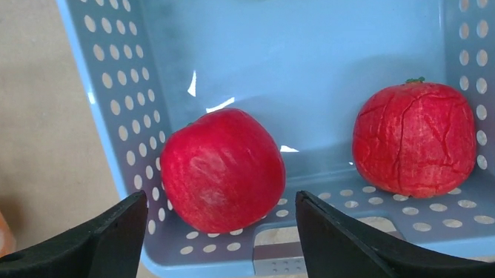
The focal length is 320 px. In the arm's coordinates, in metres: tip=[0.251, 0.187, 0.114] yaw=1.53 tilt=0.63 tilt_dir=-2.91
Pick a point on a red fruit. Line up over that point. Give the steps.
Red fruit: at (222, 164)
Spot straight below the gripper: (231, 187)
Error right in the picture ≈ -0.004 m
Error up in the picture ≈ 0.012 m
Picture right, in the arm's axes = (cos(yaw), sin(yaw)) = (cos(1.53), sin(1.53)) = (0.041, 0.999)
Picture up, in the arm's axes = (-sin(yaw), cos(yaw)) = (-0.999, 0.041)
Move = error right · picture right + error up · picture up = -0.004 · (0.041, 0.999) + 0.012 · (-0.999, 0.041) = (-0.012, -0.004) m
Target = tip + move = (0.251, 0.187) + (-0.012, -0.004) = (0.239, 0.183) m
Length of the move = √((-0.012)² + (-0.004)²) = 0.013 m
Lined up already (within 0.02 m)? 0.013 < 0.02, so yes
